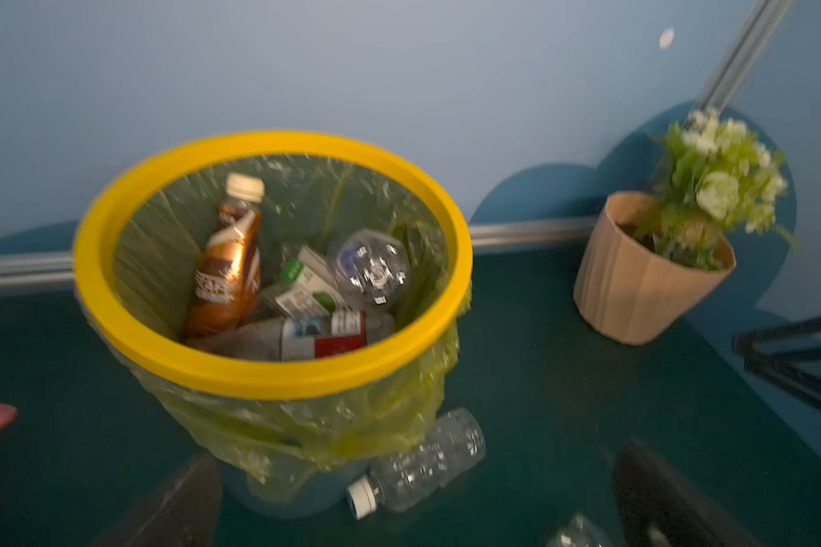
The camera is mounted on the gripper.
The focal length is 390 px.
Q1. If the image centre were the origin and the x-axis pointed left, would the bin @ (287, 420)'s x value be negative or positive?
A1. Positive

Q2. Which direction, right or left, would you tug the brown bottle @ (229, 270) to get it nearer the middle of the image?
A2. Right

